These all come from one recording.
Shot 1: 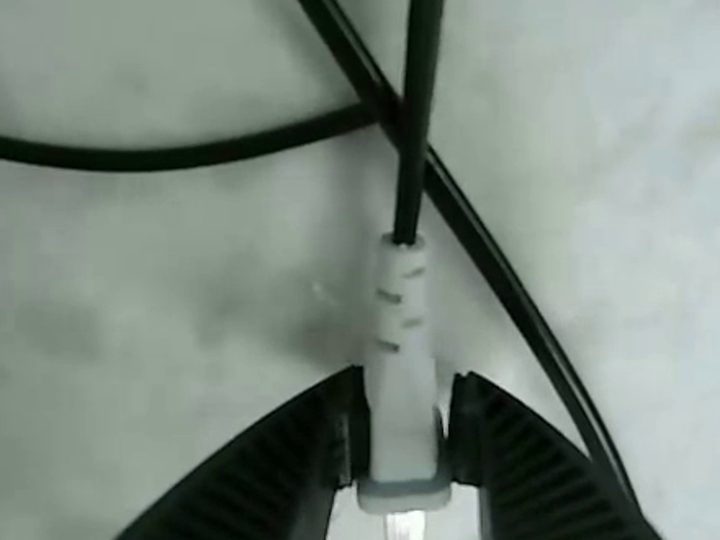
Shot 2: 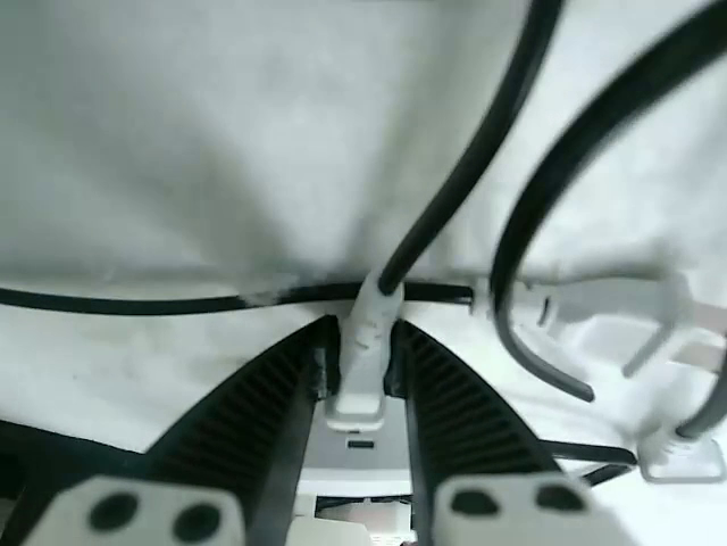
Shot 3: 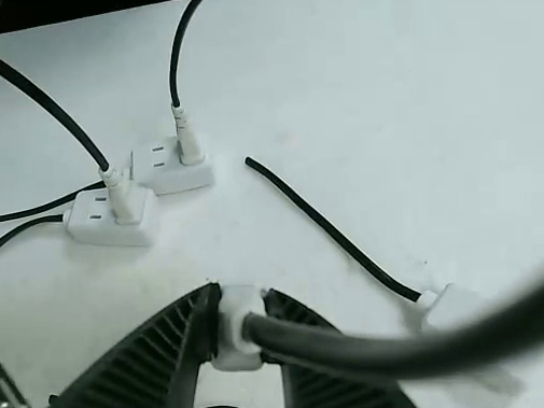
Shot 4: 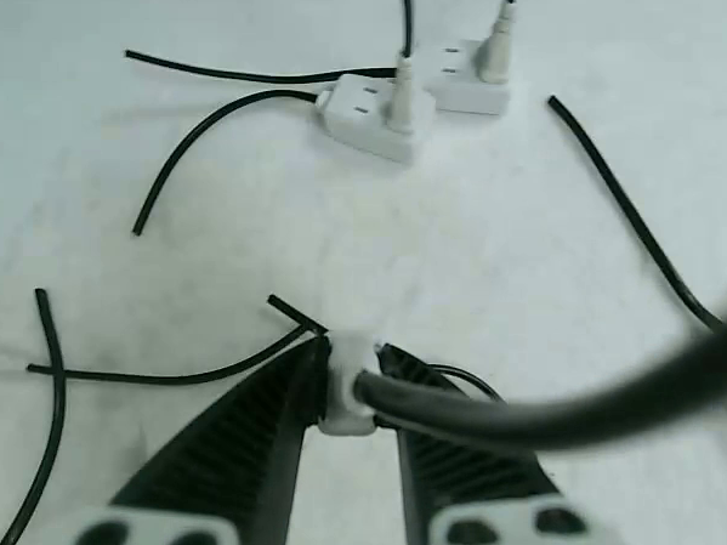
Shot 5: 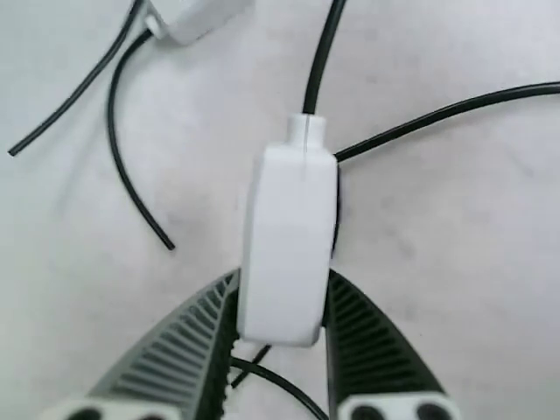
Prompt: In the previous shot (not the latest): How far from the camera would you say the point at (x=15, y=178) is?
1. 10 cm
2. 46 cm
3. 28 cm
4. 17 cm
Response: 3

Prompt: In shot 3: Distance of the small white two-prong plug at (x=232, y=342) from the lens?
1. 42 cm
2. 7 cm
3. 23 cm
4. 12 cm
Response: 4

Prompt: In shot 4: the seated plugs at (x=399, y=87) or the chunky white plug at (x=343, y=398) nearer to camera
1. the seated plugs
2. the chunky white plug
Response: 2

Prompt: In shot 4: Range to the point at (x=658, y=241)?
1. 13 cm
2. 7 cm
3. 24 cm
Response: 3

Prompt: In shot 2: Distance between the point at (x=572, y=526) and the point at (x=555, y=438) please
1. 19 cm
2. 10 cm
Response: 2

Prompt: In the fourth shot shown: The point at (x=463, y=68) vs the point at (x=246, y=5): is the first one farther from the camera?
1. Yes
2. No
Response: 2

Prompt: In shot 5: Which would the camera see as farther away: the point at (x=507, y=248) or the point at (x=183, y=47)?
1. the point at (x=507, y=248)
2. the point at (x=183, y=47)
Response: 2

